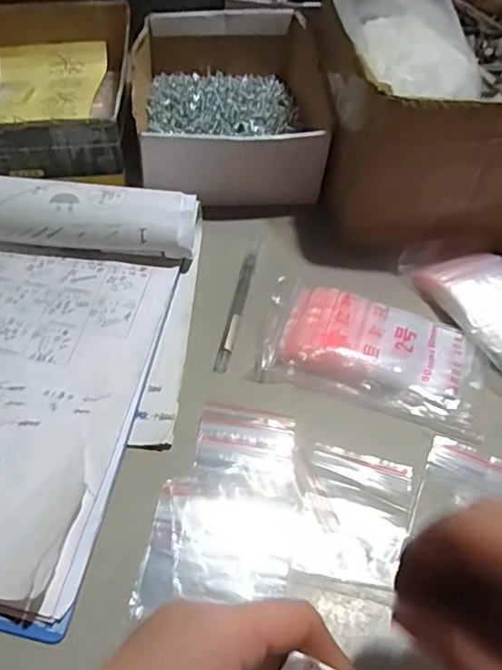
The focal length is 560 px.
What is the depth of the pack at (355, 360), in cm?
38.1
